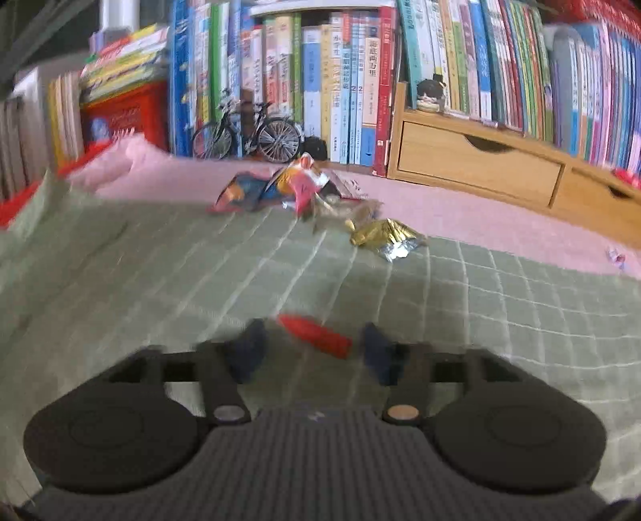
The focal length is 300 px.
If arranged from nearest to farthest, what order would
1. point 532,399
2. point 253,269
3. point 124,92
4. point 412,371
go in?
point 532,399
point 412,371
point 253,269
point 124,92

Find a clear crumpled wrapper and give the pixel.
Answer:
(344, 209)

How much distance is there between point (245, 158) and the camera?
429mm

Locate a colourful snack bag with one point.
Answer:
(275, 189)

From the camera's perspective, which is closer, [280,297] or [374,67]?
[280,297]

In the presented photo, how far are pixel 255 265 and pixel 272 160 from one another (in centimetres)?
25.3

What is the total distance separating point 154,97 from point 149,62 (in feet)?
0.204

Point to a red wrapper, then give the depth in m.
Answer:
(316, 332), 0.162 m

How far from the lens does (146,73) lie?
343 mm

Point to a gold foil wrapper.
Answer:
(384, 237)

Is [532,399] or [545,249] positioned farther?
[545,249]

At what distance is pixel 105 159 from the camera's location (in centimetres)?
37.3

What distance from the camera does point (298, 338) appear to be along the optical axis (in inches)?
6.42

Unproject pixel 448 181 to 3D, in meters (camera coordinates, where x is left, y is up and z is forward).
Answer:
(-0.170, 0.097, 0.355)

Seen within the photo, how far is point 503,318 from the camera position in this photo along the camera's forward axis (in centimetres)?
17.0

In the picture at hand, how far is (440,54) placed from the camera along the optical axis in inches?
12.45

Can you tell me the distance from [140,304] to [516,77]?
50.7 cm

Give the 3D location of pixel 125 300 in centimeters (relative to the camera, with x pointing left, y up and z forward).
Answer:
(13.6, -3.2, 17.8)

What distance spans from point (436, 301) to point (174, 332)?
16.9 cm

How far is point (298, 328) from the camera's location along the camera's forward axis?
6.54 inches

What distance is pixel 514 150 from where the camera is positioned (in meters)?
0.305
